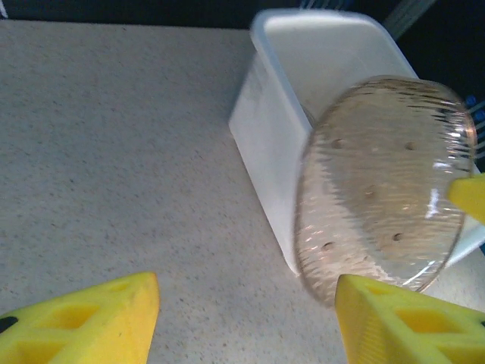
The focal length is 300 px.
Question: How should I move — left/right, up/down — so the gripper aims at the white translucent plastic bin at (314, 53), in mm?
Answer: 96 to the right, 45 up

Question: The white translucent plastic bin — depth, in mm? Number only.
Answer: 430

